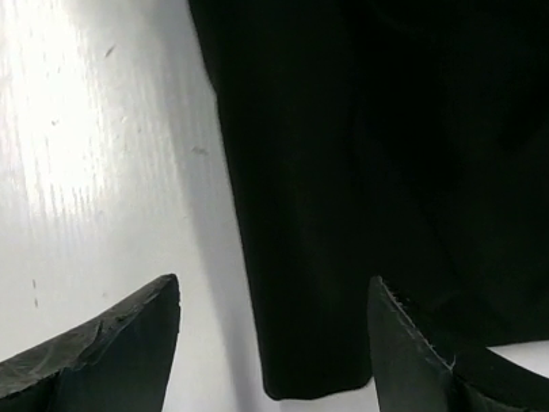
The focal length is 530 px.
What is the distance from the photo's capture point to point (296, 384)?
19.9 cm

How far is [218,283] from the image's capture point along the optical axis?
0.753 ft

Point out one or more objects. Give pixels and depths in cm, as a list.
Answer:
- shirt [427,103]: 24.5 cm

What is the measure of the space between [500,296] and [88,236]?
184 mm

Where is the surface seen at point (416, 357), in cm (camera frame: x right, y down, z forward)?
(2.4, 2.6, 8.9)

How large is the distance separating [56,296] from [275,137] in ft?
0.37

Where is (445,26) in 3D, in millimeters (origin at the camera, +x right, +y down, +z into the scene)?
(80, -84, 249)

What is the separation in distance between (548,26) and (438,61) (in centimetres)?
6.0

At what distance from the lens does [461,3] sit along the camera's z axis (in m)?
0.25

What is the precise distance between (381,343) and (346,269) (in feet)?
0.28

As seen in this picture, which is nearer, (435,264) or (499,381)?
(499,381)

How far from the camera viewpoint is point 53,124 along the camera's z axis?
22.9 centimetres

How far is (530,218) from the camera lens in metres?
0.24

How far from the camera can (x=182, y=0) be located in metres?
0.24

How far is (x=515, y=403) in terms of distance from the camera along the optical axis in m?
0.06

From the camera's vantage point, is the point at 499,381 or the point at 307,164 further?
the point at 307,164

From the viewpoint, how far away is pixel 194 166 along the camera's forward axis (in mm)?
234

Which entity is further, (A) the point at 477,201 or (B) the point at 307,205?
(A) the point at 477,201
